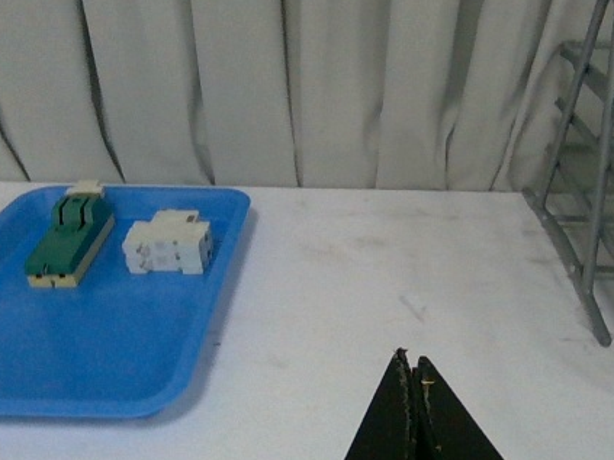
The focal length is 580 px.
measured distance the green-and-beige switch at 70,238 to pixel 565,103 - 510mm
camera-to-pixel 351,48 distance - 609mm
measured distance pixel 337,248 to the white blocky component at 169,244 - 171mm
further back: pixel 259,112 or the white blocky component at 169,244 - Pixel 259,112
